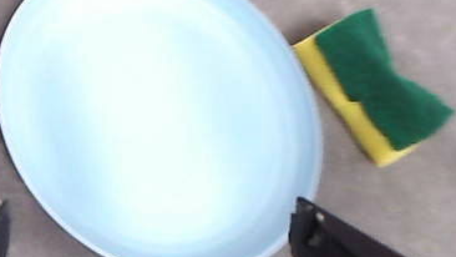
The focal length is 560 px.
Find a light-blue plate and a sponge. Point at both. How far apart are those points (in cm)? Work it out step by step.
Light-blue plate: at (160, 119), depth ≈ 34.5 cm
Sponge: at (389, 112), depth ≈ 39.9 cm
Offset in the image plane ≈ 16.2 cm
Depth offset = 39.9 - 34.5 = 5.4 cm
Total distance = √(offset in the image plane² + depth offset²) = √(16.2² + 5.4²) = 17.1 cm
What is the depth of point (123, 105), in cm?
34.0
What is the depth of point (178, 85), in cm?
36.0
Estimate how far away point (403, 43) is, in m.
0.47
